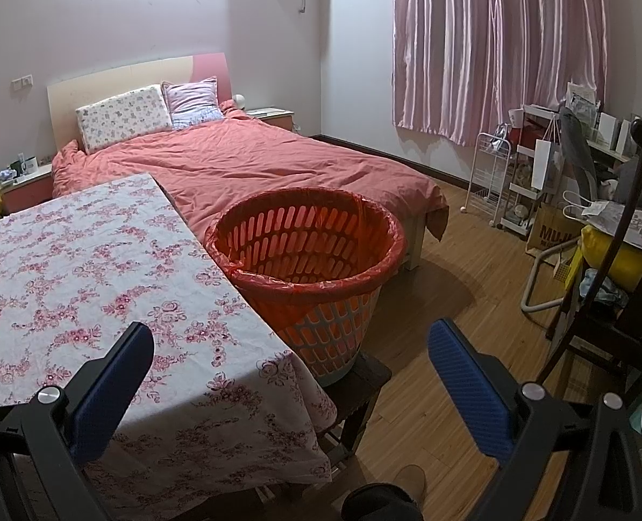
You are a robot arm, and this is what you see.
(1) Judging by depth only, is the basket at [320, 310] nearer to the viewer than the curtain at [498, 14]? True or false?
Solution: True.
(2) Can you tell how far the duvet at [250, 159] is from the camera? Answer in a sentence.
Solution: As far as I can tell, the duvet at [250, 159] is 150 cm from the camera.
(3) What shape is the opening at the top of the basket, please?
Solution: The opening of the basket is round.
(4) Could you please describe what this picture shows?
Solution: It shows a bedroom with a red-covered bed, pink curtains, a table with a floral cloth, a plastic basket lined with a red bag, and a cluttered area on the right, with two gripper jaws in the foreground.
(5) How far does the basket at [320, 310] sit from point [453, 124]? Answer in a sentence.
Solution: Taking depth into account, point [453, 124] and the basket at [320, 310] are 239 cm apart.
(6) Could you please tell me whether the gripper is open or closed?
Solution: The gripper is open.
